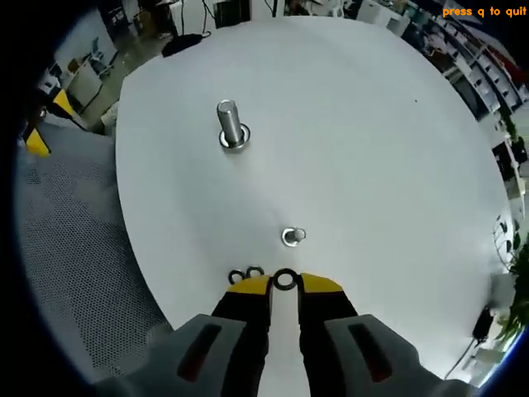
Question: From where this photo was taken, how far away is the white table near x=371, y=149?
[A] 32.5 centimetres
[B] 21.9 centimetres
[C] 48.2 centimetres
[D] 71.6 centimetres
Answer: B

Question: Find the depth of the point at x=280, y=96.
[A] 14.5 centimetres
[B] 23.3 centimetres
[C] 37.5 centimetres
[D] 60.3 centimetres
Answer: B

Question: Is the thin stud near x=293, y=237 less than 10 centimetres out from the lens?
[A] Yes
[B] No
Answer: B

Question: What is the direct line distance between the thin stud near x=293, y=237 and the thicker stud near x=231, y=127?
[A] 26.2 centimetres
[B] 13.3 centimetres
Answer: B

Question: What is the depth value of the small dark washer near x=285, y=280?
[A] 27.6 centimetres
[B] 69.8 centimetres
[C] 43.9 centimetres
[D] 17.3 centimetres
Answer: D

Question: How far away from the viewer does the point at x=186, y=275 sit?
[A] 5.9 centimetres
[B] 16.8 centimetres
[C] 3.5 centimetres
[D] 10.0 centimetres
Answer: B

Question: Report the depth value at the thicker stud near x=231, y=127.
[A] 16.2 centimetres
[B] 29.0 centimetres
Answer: A

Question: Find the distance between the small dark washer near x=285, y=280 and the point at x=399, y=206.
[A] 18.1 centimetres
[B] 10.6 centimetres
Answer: A

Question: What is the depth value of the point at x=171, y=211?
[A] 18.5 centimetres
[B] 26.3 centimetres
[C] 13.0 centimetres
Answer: A

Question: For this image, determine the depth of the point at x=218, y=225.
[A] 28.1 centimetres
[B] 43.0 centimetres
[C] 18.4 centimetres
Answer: C

